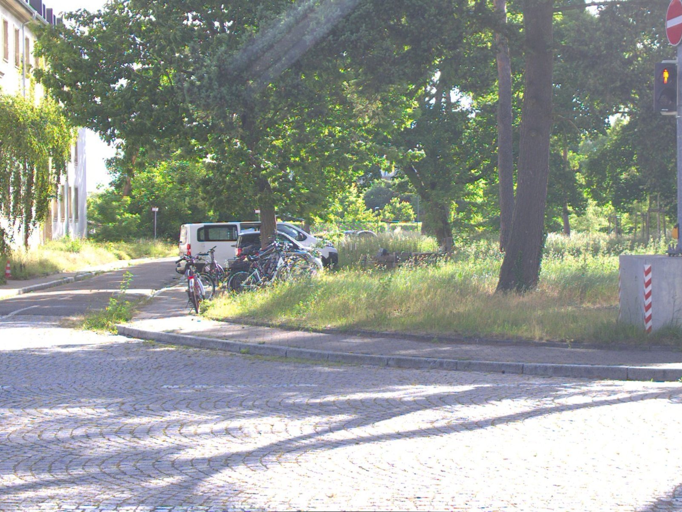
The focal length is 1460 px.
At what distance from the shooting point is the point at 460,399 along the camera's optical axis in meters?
12.8

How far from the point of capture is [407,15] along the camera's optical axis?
70.5 ft

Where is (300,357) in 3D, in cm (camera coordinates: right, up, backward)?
(-51, -127, -1828)

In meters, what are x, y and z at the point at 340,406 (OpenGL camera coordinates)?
(0.00, -1.24, -12.14)

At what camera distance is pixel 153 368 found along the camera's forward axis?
1629 centimetres

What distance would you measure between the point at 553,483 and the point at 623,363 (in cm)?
756

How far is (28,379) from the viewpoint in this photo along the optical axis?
15.0 m

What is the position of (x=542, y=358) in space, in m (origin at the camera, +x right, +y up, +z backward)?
(2.33, -1.17, -16.86)

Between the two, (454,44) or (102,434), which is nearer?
(102,434)

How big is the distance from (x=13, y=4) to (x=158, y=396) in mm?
54572

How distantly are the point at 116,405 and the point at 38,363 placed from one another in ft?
15.3

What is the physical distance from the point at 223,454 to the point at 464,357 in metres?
7.62

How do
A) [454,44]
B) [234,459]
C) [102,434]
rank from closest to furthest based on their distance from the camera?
1. [234,459]
2. [102,434]
3. [454,44]

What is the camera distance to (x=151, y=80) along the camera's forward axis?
37.4m

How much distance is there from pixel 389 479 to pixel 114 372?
766 centimetres

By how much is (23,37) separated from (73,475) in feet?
199

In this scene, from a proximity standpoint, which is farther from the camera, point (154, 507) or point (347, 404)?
point (347, 404)

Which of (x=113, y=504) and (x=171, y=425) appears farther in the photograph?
(x=171, y=425)

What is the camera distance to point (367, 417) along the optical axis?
461 inches

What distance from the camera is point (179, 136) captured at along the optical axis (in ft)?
123

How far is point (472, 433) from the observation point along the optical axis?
1062 centimetres

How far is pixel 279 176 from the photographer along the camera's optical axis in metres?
37.1

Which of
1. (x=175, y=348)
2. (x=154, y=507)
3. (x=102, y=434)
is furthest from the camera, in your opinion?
(x=175, y=348)
